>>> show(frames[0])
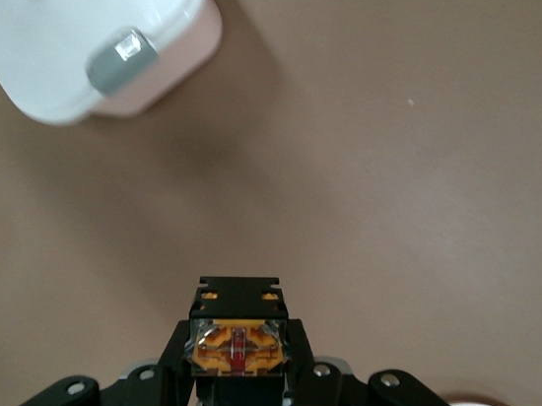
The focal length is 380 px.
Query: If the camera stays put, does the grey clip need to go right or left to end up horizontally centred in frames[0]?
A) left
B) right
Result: B
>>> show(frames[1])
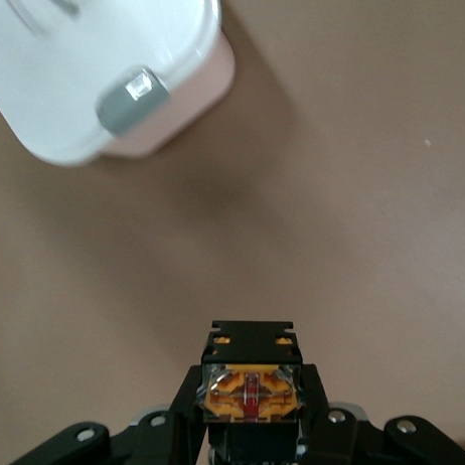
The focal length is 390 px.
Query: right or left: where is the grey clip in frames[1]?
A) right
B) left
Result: B
